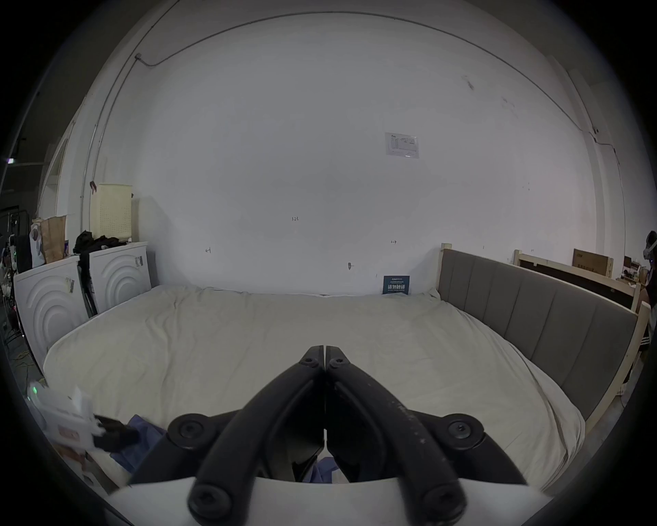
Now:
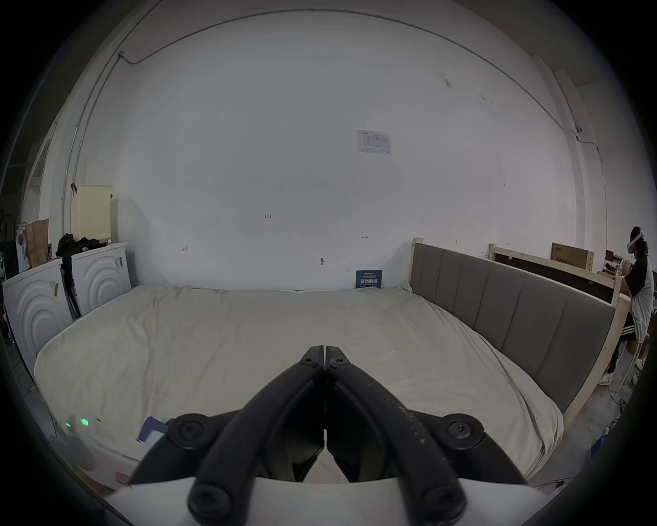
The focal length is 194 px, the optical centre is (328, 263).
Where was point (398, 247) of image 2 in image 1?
[426, 252]
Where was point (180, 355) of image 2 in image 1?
[204, 360]
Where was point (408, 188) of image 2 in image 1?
[436, 193]
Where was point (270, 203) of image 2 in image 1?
[297, 205]
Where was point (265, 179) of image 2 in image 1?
[292, 182]
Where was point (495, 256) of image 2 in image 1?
[520, 262]
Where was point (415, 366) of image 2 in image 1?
[449, 376]
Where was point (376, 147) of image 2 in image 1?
[403, 150]
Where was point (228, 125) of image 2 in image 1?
[252, 126]
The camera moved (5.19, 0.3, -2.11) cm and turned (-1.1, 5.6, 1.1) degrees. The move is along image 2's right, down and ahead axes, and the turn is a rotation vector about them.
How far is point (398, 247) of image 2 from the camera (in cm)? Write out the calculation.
Same point in image 1: (426, 252)
Lens distortion: too large to triangulate
Estimated depth ≈ 123.1 cm
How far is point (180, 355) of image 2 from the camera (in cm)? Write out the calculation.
Same point in image 1: (204, 360)
Lens distortion: too large to triangulate
Estimated depth ≈ 46.8 cm
